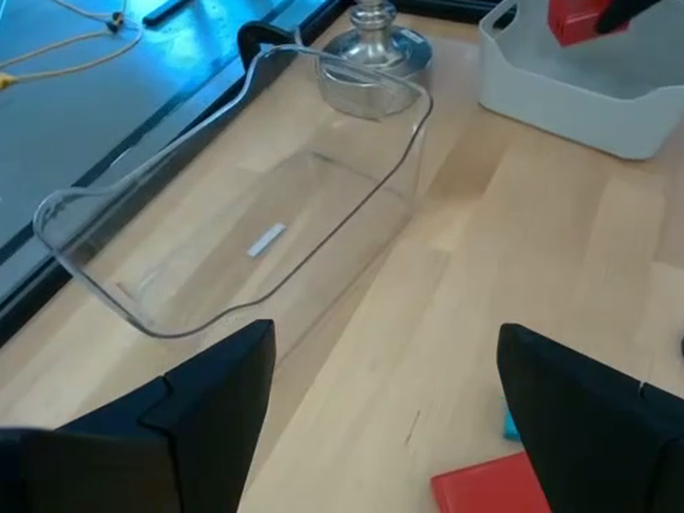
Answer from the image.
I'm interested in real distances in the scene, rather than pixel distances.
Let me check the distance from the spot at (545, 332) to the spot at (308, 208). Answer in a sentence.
The spot at (308, 208) lies at a distance from the spot at (545, 332) of about 0.224 m.

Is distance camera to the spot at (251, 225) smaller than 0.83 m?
yes

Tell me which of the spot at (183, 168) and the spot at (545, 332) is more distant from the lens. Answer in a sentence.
For the spot at (183, 168) versus the spot at (545, 332), the deeper object is the spot at (183, 168).

